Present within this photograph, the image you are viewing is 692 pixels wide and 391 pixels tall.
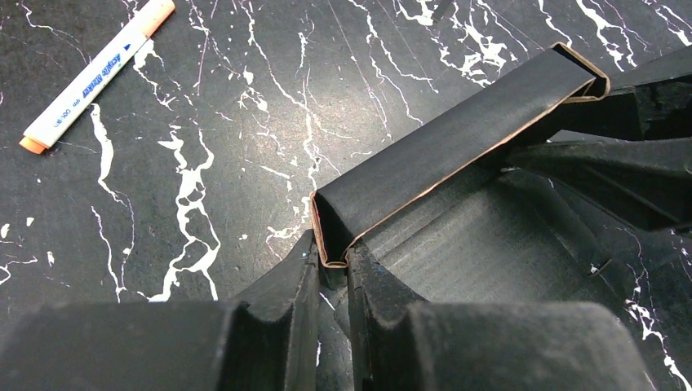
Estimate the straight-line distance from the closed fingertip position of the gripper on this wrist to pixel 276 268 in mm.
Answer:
48

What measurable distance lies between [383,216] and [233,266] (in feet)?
0.338

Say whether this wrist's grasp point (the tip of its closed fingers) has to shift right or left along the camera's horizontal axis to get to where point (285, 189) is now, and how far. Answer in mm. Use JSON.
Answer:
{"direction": "left", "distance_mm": 29}

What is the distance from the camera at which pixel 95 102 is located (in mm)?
206

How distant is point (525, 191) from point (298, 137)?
14.4cm

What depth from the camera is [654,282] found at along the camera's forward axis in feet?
0.694

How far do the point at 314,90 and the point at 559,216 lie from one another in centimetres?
17.1

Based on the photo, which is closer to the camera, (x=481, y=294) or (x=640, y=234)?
(x=481, y=294)

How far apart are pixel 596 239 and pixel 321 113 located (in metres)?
0.186

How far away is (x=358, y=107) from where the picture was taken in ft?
0.733

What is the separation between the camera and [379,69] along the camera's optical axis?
0.233 metres

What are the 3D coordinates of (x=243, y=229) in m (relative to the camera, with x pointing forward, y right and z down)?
(0.195, -0.053, 0.017)

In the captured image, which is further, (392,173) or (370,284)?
(392,173)

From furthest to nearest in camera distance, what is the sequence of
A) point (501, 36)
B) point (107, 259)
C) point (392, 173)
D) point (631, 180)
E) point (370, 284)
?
point (501, 36), point (107, 259), point (631, 180), point (392, 173), point (370, 284)

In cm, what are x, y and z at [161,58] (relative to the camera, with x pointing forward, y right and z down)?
(21.9, -11.2, -8.8)

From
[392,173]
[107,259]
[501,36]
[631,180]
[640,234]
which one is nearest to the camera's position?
[392,173]

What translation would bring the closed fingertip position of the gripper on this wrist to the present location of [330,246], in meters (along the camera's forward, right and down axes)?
(-0.020, -0.001, 0.000)

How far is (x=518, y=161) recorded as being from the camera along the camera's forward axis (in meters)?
0.187

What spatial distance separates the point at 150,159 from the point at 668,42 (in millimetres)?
380

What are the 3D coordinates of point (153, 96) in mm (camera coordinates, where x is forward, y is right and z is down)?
(211, -112, -62)

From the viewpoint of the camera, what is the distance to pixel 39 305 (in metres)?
0.173

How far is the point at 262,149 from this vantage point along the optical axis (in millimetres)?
209

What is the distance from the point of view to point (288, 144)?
0.211 m

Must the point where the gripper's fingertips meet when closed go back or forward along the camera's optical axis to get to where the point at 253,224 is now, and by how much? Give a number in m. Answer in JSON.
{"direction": "forward", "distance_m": 0.047}

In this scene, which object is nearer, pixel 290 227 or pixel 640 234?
pixel 290 227

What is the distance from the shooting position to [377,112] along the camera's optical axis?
0.735 ft
